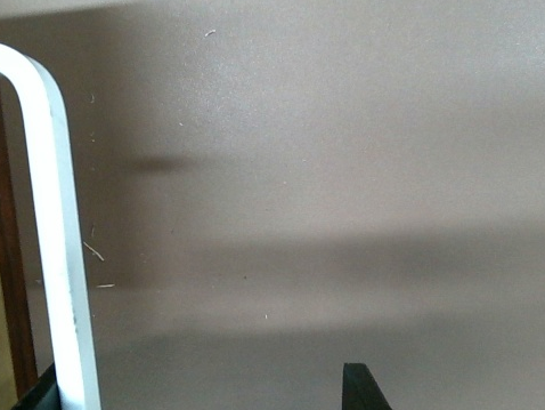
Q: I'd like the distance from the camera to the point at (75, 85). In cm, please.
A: 26.0 cm
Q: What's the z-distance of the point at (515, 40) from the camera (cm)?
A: 26.1 cm
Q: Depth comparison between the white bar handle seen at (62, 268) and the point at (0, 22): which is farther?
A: the point at (0, 22)
